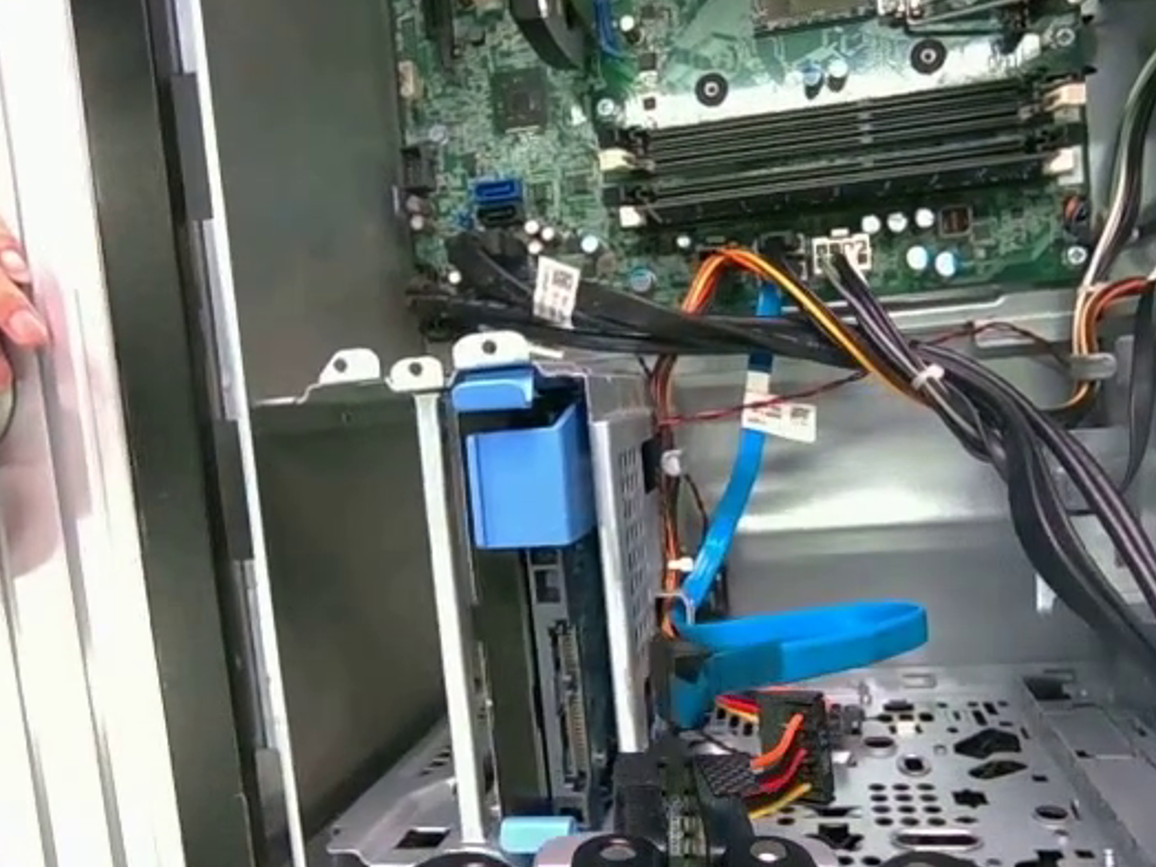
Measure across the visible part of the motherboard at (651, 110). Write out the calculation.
Physical size ≈ 24.3 cm
Endpoints: (402, 110), (1084, 110)
Size in pixels = 1084 - 402 = 682 px
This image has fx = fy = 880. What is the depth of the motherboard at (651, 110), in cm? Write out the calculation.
Depth = focal length × physical size / size in pixels = 880 × 24.3 / 682 = 31.4 cm
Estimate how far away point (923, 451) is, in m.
0.329
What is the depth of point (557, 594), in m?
0.200
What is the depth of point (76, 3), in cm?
18.7
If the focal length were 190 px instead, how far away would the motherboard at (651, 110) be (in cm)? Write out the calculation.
Depth = focal length × physical size / size in pixels = 190 × 24.3 / 682 = 6.8 cm
